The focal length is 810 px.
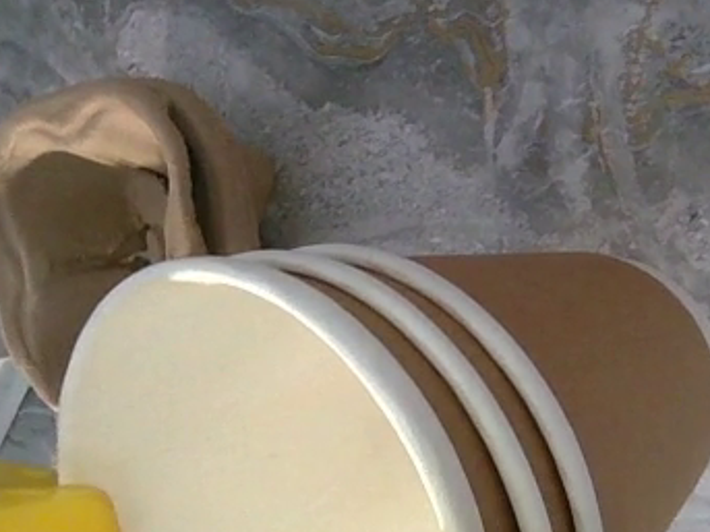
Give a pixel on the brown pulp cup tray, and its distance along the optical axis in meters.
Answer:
(94, 208), 0.300 meters

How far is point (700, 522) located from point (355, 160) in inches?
5.98

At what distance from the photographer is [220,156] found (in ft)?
0.774

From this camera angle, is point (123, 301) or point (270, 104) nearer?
point (123, 301)

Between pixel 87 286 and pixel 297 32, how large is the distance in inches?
4.49

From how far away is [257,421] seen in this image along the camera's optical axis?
0.142 metres

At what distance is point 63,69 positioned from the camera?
35.0 centimetres

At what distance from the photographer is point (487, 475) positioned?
0.293ft

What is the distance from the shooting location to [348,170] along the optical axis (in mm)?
267

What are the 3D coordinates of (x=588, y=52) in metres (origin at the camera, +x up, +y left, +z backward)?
(0.057, -0.063, -0.214)

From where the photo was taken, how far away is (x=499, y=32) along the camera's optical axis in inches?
9.02

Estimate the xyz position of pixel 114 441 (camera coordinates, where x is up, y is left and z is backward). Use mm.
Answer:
(-29, 39, -138)

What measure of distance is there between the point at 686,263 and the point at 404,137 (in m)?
0.095

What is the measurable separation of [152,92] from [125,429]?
4.98 inches

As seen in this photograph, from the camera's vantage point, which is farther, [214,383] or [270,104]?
[270,104]

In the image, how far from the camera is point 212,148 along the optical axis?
236mm

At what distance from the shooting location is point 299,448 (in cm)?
14.5

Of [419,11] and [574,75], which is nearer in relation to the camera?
[574,75]
